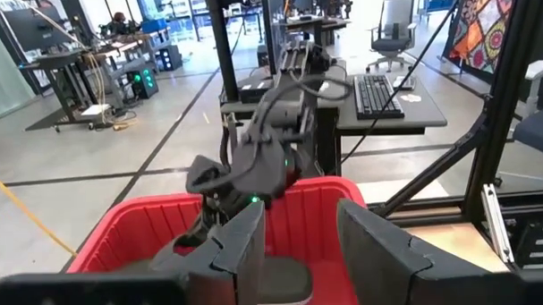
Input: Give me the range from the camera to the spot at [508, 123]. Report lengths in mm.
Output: 526 mm
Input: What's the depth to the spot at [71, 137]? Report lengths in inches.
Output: 169.3 in
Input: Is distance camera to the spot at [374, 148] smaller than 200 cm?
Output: no
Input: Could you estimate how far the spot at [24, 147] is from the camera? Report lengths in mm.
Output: 4187 mm
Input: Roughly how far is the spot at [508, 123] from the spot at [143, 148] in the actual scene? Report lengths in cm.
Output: 365.9 cm
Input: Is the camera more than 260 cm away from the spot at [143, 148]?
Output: yes
